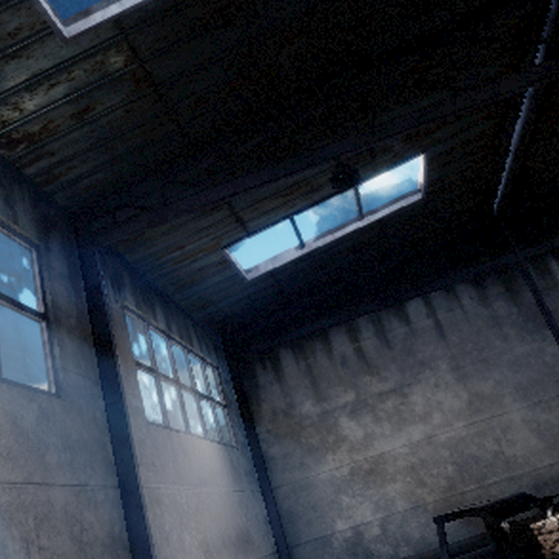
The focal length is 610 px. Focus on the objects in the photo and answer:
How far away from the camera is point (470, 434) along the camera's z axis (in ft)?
48.4

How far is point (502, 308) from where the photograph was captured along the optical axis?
51.0ft

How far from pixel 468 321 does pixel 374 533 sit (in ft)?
18.3

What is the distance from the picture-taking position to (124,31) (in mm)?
6659

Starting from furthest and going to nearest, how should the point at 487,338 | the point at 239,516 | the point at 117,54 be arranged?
the point at 487,338
the point at 239,516
the point at 117,54

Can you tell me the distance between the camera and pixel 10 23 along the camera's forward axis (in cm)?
603

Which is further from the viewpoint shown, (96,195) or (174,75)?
(96,195)

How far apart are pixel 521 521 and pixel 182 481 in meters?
7.24

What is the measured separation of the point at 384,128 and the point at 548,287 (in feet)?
29.5

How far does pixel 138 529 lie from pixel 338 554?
27.4ft

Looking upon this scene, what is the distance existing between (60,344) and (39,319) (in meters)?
0.40

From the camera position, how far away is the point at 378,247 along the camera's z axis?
50.2ft

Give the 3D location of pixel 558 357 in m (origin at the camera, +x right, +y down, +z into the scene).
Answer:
(6.67, 1.85, 14.92)

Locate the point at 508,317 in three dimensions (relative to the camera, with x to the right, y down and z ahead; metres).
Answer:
(5.69, 0.92, 15.45)

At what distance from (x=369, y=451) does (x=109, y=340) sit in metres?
8.74

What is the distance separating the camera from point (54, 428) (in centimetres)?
660

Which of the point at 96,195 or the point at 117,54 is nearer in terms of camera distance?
the point at 117,54

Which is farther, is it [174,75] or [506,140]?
[506,140]

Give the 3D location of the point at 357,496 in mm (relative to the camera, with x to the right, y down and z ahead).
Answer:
(1833, 5140, 14780)

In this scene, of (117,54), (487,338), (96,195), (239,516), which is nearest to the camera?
(117,54)

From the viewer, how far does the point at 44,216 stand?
8169 mm

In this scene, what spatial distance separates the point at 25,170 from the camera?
7.95 m

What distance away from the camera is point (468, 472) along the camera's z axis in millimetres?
14496
